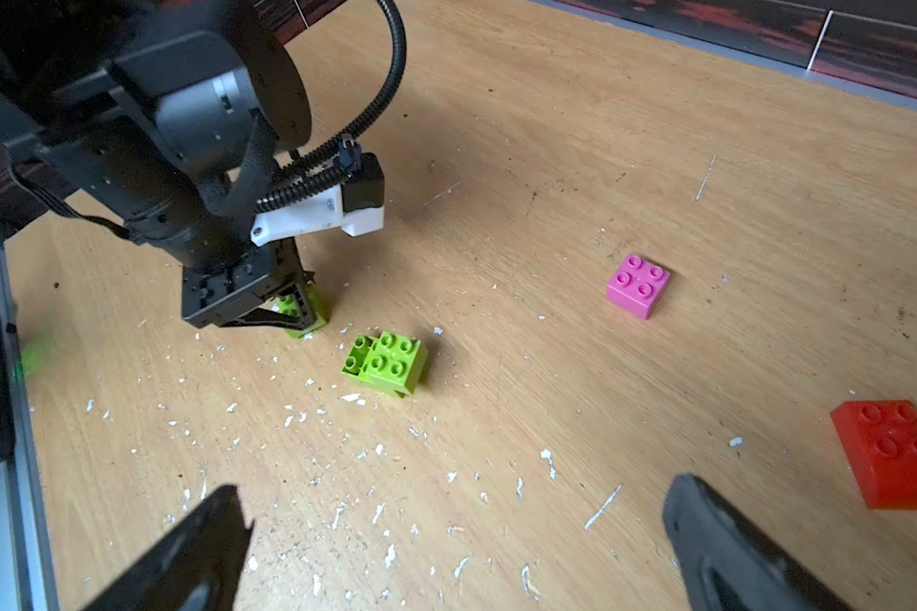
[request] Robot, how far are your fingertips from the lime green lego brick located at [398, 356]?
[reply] 8.6 inches
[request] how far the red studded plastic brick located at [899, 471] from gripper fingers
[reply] 10.5 inches
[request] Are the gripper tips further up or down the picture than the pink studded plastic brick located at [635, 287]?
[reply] down
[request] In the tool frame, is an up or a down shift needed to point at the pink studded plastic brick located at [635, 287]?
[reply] down
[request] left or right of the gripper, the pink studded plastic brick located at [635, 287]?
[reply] right
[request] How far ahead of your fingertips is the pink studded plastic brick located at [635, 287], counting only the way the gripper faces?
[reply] 8.2 inches
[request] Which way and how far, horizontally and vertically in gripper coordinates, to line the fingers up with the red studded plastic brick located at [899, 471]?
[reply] 8.9 inches to the right, 4.1 inches down
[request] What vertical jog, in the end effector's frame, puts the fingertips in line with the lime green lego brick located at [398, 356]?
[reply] 4.4 inches down
